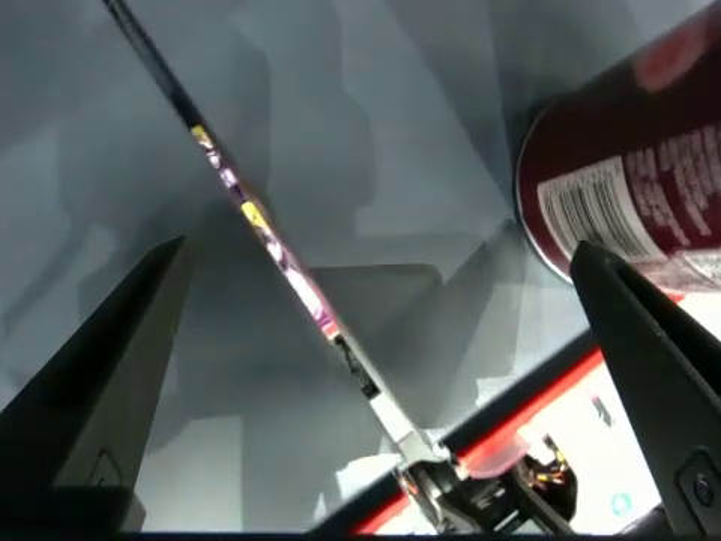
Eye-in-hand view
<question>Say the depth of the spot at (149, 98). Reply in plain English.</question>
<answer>I'd say 14.5 cm.</answer>
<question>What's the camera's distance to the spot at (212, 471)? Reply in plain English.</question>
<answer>Close to 14.2 cm.</answer>
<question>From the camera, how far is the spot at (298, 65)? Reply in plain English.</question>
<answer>Roughly 15.2 cm.</answer>
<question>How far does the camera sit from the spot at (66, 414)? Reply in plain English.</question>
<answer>Around 7.5 cm.</answer>
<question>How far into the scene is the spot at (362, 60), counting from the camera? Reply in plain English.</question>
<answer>Depth: 15.5 cm.</answer>
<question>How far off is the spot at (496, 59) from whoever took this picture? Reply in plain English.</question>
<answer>Roughly 16.0 cm.</answer>
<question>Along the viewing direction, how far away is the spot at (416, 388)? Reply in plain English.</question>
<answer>Maybe 15.3 cm.</answer>
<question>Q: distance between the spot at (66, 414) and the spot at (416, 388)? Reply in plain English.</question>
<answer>Around 10.2 cm.</answer>
